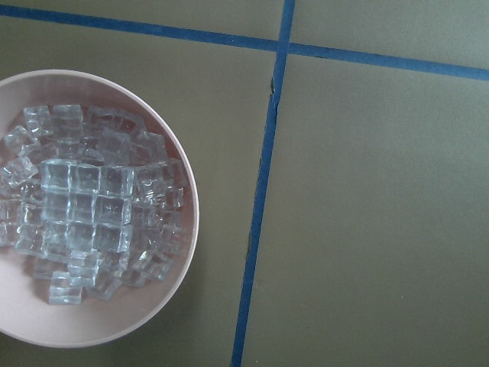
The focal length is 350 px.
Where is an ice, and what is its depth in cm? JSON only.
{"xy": [65, 292], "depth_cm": 30.1}
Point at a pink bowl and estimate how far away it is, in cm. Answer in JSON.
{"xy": [92, 323], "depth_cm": 28.7}
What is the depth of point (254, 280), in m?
0.350
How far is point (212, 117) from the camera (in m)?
0.340
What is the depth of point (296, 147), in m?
0.340
